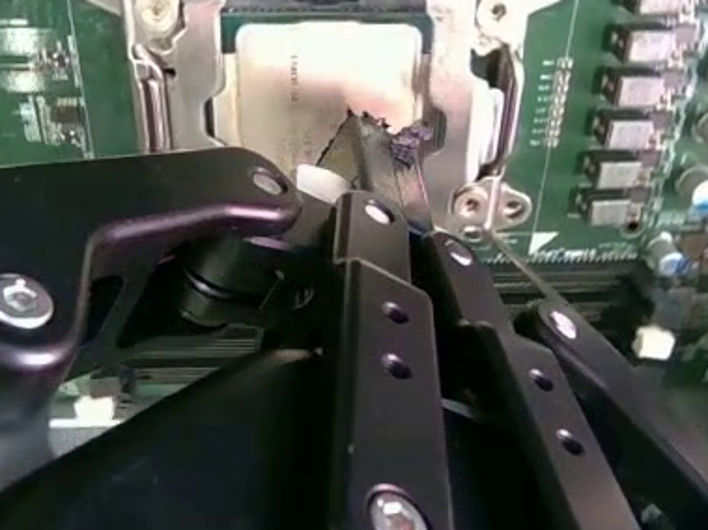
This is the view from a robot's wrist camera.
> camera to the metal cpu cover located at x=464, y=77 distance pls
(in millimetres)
Roughly 151 mm.
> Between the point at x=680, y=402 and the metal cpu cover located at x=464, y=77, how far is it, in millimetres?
Roughly 130 mm.
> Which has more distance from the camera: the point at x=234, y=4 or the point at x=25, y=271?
The point at x=234, y=4.
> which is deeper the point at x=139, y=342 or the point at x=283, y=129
The point at x=283, y=129.
